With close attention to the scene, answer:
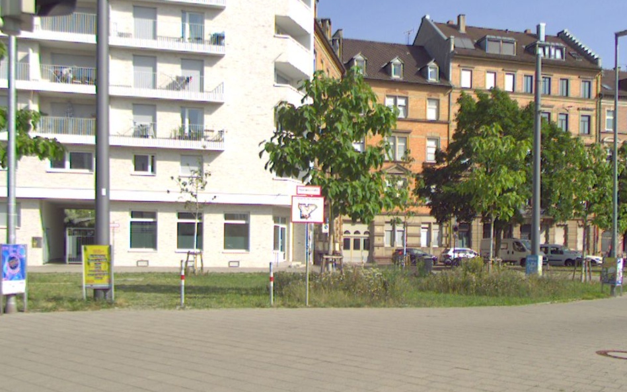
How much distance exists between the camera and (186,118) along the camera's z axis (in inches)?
1559

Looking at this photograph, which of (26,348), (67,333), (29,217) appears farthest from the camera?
(29,217)

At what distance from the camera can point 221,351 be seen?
27.1ft

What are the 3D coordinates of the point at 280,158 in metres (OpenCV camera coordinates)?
(-0.82, -0.88, 16.27)

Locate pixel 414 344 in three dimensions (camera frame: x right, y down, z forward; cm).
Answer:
(145, 204, 925)

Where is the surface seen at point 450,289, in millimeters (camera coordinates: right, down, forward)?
(4261, 2805, 20212)

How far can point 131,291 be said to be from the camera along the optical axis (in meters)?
17.4

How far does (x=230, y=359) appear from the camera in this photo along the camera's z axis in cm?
771

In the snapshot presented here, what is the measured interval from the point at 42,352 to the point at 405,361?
14.8 feet

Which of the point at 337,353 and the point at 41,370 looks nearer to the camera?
the point at 41,370

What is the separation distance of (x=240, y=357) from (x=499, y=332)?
4890mm

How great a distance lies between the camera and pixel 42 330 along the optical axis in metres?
9.79

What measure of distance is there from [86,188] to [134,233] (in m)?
3.66

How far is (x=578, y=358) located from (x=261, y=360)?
13.9 feet

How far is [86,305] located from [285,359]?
6660 millimetres

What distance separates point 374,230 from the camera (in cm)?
5777

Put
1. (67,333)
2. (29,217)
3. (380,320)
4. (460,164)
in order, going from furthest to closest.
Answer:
(460,164), (29,217), (380,320), (67,333)

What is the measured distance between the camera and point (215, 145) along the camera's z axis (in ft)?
128

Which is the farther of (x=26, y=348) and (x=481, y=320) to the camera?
(x=481, y=320)

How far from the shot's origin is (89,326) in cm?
1039

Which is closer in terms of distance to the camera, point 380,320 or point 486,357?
point 486,357

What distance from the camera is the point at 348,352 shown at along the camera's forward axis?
840cm

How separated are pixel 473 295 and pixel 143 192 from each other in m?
24.9
